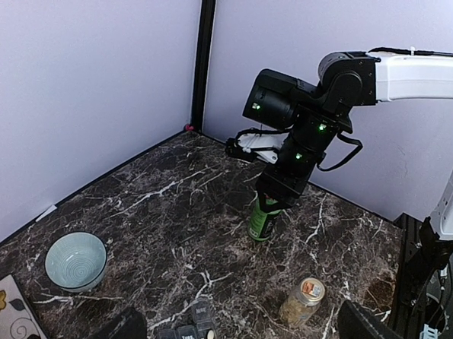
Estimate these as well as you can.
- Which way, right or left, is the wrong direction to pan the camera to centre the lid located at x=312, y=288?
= left
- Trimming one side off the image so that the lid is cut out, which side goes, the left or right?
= right
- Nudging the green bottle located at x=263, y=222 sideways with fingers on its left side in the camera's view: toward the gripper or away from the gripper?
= away from the gripper
